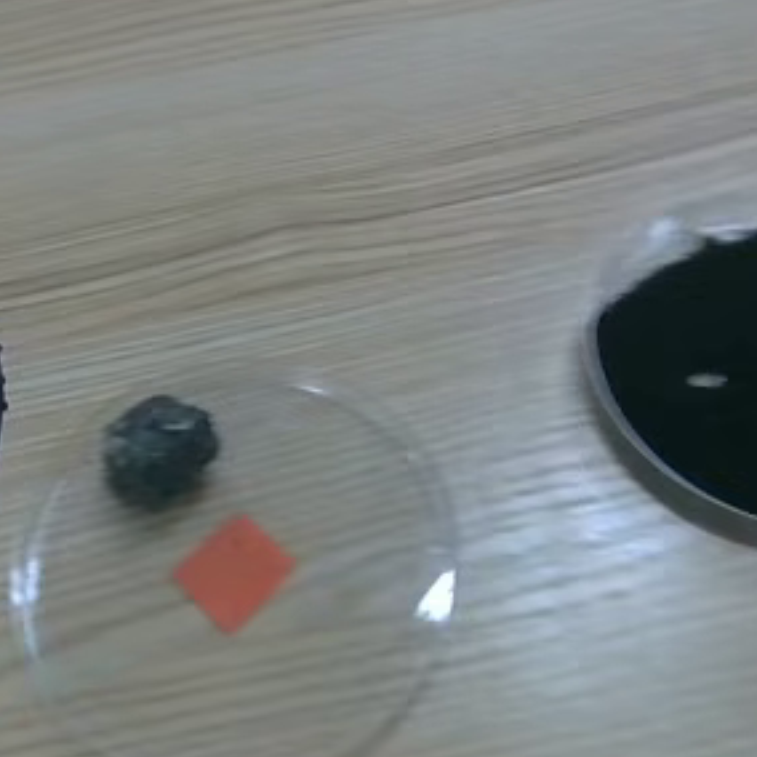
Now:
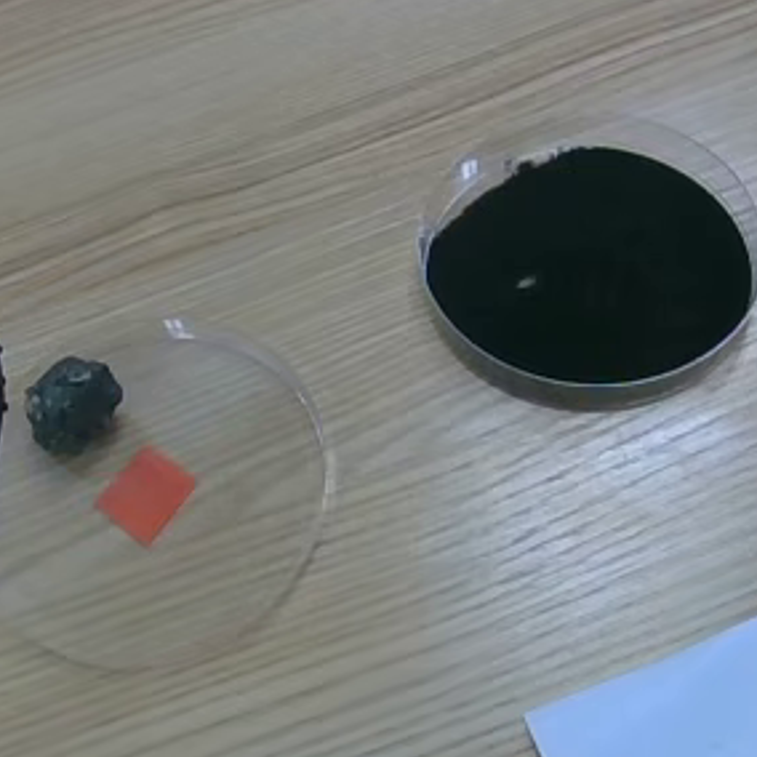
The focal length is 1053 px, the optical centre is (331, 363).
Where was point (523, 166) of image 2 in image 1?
[707, 241]
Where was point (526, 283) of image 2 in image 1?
[704, 382]
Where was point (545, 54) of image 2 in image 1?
[737, 113]
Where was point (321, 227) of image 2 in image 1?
[465, 279]
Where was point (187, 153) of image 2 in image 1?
[316, 168]
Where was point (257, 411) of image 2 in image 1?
[373, 489]
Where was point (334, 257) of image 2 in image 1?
[478, 316]
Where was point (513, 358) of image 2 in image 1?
[686, 472]
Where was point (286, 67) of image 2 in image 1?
[437, 86]
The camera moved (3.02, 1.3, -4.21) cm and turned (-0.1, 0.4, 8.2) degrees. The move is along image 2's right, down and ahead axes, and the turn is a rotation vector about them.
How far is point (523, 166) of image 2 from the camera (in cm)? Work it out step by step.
Match in image 1: (707, 241)
Lens distortion: small
Without the rotation = (707, 241) rotated by (0.1, -0.4, -8.2) degrees = (678, 188)
Parallax in x = 678 - 523 = 155 px
Pixels from centre = 678 - 331 = 347 px
Depth = (focal length · move right - pixels from centre · move ahead) / parallax = (1053 · 3.02 - 347 · (-4.21)) / 155 = (3180.06 - (-1460.87)) / 155 = 4640.93 / 155 = 29.9 cm
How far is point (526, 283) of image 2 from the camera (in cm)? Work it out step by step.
Match in image 1: (704, 382)
Lens distortion: small
Without the rotation = (704, 382) rotated by (0.1, -0.4, -8.2) degrees = (695, 327)
Parallax in x = 695 - 526 = 169 px
Pixels from centre = 695 - 331 = 364 px
Depth = (focal length · move right - pixels from centre · move ahead) / parallax = (1053 · 3.02 - 364 · (-4.21)) / 169 = (3180.06 - (-1532.44)) / 169 = 4712.5 / 169 = 27.9 cm
